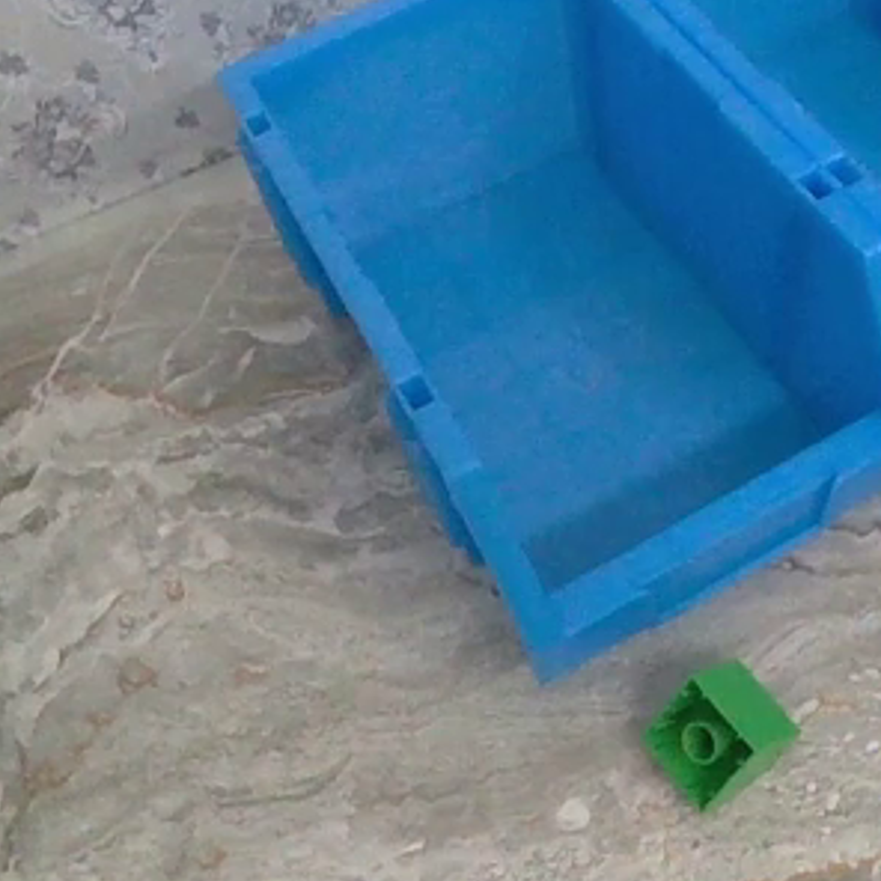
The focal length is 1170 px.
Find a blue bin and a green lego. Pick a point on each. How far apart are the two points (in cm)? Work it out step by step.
Blue bin: at (730, 191), depth ≈ 41.5 cm
Green lego: at (724, 727), depth ≈ 36.6 cm
Offset in the image plane ≈ 17.5 cm
Depth offset = 41.5 − 36.6 = 4.9 cm
Straight-line distance = √(offset in the image plane² + depth offset²) = √(17.5² + 4.9²) = 18.2 cm
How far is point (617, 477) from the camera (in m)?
0.442
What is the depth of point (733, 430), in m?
0.446
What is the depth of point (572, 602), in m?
0.361
